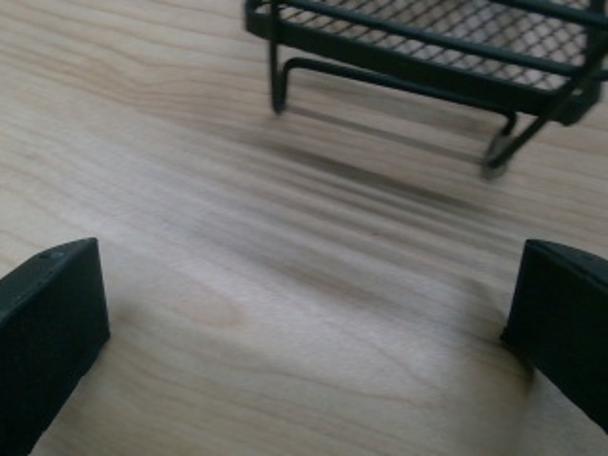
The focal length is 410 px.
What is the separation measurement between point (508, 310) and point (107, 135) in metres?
0.117

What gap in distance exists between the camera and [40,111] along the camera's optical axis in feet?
0.393

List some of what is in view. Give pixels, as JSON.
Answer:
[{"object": "black wire basket", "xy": [441, 37]}]

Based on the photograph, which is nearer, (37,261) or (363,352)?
(37,261)

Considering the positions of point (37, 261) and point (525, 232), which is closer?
point (37, 261)

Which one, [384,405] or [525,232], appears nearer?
[384,405]

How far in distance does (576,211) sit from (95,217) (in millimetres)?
128

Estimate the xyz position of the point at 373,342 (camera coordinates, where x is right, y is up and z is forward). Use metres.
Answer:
(0.016, -0.026, 0.096)

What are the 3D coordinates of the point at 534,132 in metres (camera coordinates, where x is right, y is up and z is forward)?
(0.051, 0.021, 0.095)

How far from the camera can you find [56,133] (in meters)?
0.116

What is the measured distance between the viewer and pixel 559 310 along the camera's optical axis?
75 millimetres

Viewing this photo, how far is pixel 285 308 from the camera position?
0.098 m

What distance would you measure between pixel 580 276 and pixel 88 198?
0.111m

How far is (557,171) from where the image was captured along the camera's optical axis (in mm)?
120

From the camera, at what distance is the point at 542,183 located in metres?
0.118

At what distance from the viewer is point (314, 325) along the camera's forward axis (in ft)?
0.316

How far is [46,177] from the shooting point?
0.359ft

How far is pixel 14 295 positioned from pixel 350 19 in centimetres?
8.1
